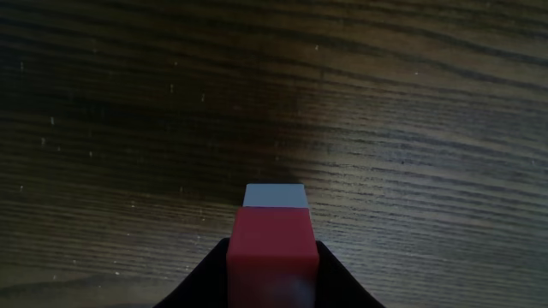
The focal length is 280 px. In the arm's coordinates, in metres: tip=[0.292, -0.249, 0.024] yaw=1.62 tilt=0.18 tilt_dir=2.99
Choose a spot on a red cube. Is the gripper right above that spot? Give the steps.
Red cube: pixel (271, 238)
Spot straight below the gripper: (269, 256)
Error right in the image: about 0.001 m
Error up in the image: about 0.012 m
Image right, in the arm's axes = (cos(yaw), sin(yaw)) = (cos(1.62), sin(1.62)) = (-0.049, 0.999)
Image up, in the arm's axes = (-sin(yaw), cos(yaw)) = (-0.999, -0.049)
Move = error right * image right + error up * image up = 0.001 * (-0.049, 0.999) + 0.012 * (-0.999, -0.049) = (-0.012, 0.000) m
Goal = tip + move = (0.292, -0.249) + (-0.012, 0.000) = (0.280, -0.249) m
Distance to move = sqrt((-0.012)^2 + 0.000^2) = 0.012 m
Lined up (within 0.02 m)? 0.012 < 0.02, so yes
